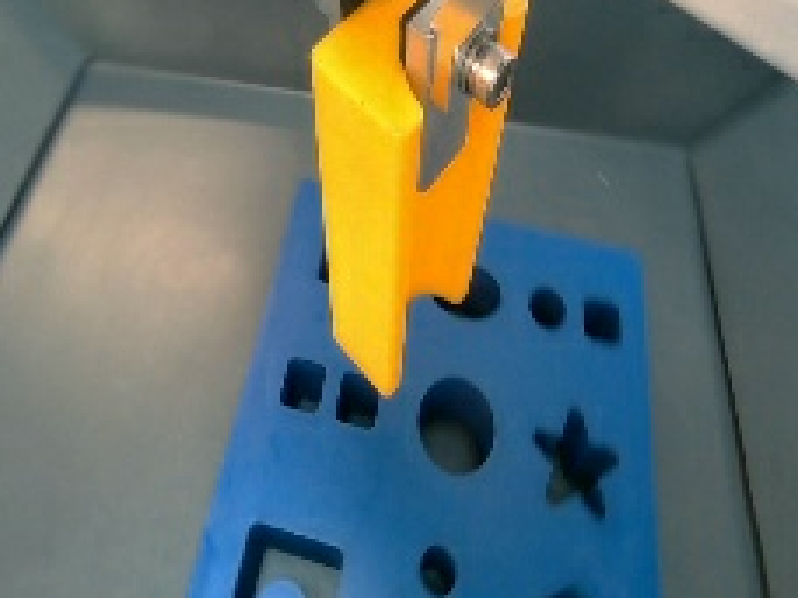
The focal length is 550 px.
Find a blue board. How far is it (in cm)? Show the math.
Pixel: (491, 519)
Edge pixels: (232, 435), (649, 435)
Size in the image = 649 - 232 = 417 px
True size ≈ 23.3 cm
Depth = focal length * true size / size in the image = 550 * 23.3 / 417 = 30.7 cm
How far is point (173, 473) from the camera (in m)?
0.344
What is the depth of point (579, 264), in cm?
35.1
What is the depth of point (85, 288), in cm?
40.1
